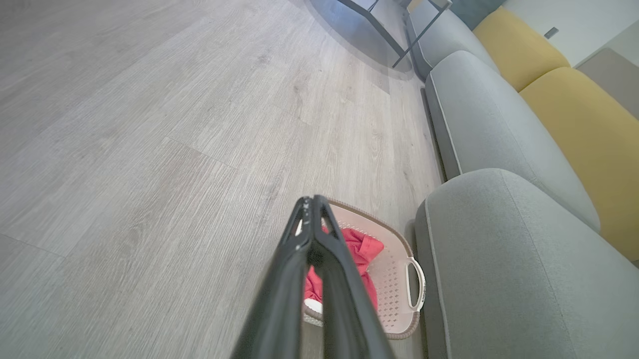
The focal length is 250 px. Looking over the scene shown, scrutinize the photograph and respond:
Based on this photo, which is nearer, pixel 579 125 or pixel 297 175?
pixel 297 175

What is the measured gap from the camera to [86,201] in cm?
43.8

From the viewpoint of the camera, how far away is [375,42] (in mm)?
1781

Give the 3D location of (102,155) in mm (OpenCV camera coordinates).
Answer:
(-448, -33, 492)

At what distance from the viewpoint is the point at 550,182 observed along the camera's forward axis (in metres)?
0.807

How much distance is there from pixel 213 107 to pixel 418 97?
134.9cm

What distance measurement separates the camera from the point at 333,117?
38.24 inches

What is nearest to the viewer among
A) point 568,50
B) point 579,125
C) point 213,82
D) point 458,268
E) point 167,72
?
point 458,268

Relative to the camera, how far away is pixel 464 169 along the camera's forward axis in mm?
1006

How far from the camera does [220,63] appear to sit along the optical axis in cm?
81.9

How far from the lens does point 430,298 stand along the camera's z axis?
1.975 ft

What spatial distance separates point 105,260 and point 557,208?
103.6 cm

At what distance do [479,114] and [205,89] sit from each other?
45.15 inches

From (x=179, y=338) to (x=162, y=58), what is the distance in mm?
728

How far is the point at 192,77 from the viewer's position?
72.5 cm

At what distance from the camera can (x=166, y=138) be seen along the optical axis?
1.904 feet

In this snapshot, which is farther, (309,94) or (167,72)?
(309,94)

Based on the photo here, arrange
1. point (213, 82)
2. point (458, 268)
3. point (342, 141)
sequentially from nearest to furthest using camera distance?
point (458, 268), point (213, 82), point (342, 141)

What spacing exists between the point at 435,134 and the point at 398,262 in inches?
41.69

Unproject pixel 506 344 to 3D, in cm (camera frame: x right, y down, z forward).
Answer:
(34.7, 32.0, 42.9)

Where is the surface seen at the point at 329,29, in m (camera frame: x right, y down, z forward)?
(0.067, -0.862, 1.466)

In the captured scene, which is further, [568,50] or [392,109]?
[568,50]

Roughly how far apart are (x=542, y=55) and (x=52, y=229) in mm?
2603
